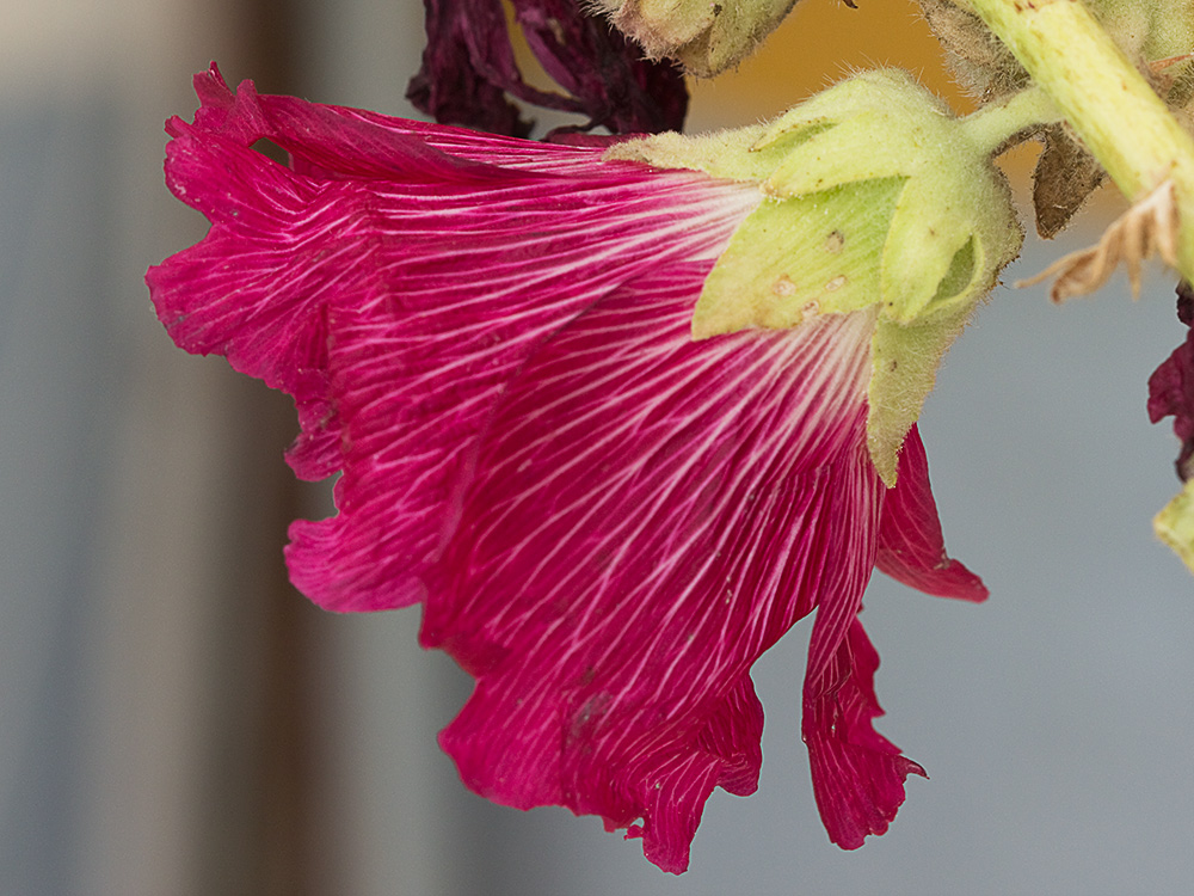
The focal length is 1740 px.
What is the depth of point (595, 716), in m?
0.14
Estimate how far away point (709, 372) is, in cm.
14.9
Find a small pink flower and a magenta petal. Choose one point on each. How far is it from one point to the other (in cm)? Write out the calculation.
Small pink flower: at (560, 449), depth ≈ 14.2 cm
Magenta petal: at (401, 299), depth ≈ 14.3 cm
Difference in the image plane ≈ 1.8 cm
Depth difference = 14.3 - 14.2 = 0.1 cm
Distance = √(difference in the image plane² + depth difference²) = √(1.8² + 0.1²) = 1.8 cm
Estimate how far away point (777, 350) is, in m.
0.15
